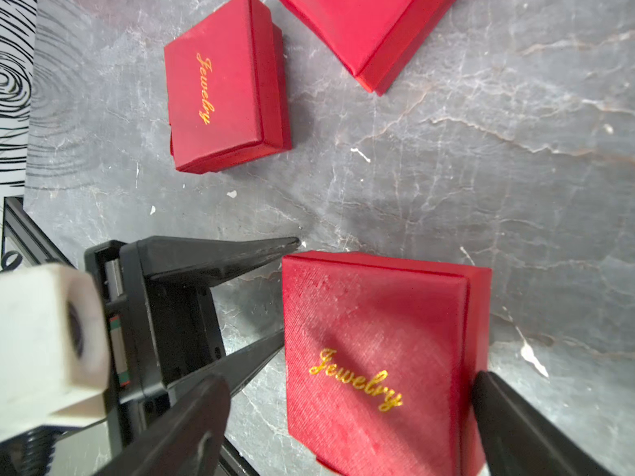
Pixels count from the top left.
Q1. Fingertips to the closed jewelry box at <373, 347>, what's the distance in centimetres? Use a full sentence.
A1. The gap between the jaw tips and the closed jewelry box at <373, 347> is about 1.5 centimetres.

